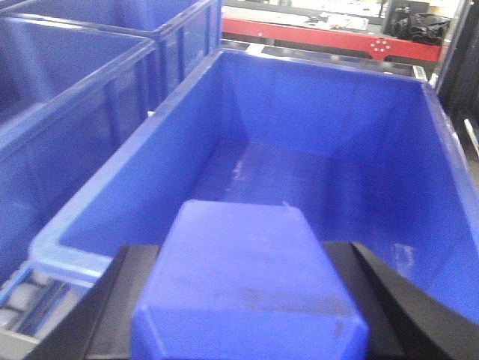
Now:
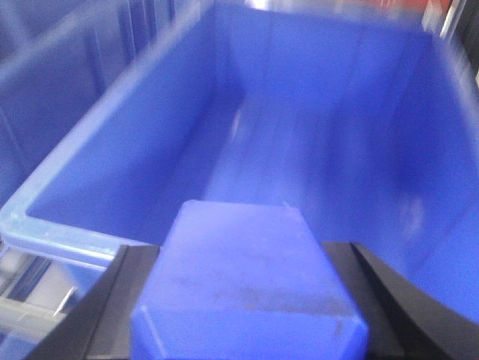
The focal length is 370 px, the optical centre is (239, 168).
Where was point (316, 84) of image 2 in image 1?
[315, 131]
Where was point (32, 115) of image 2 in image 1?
[55, 156]
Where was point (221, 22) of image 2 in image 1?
[227, 75]
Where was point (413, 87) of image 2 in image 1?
[404, 135]
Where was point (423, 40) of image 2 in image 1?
[413, 91]
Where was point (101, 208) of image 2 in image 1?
[118, 242]
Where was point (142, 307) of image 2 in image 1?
on the gripper
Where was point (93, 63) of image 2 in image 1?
[111, 110]
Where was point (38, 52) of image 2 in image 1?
[66, 100]
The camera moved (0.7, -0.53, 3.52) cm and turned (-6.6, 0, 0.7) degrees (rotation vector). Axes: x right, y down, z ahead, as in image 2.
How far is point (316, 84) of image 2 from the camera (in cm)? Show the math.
Same point in image 1: (315, 131)
Lens distortion: small
Corrected for the turn = (315, 131) rotated by (6.6, 0, -0.7) degrees = (316, 86)
Disparity in y = 86 − 84 = 2 px, too small to triangulate
Depth ≈ 61.7 cm
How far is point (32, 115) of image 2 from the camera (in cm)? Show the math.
Same point in image 1: (55, 156)
Lens distortion: small
Corrected for the turn = (55, 156) rotated by (6.6, 0, -0.7) degrees = (53, 115)
Disparity in x = 53 − 32 = 21 px
Pixels from centre = 53 − 239 = -186 px
Depth = (focal length × move right − pixels from centre × move ahead) ÷ disparity = (370 × 0.7 − (-186) × 3.52) ÷ 21 = (259 − (-654.72)) ÷ 21 = 913.72 ÷ 21 = 43.5 cm
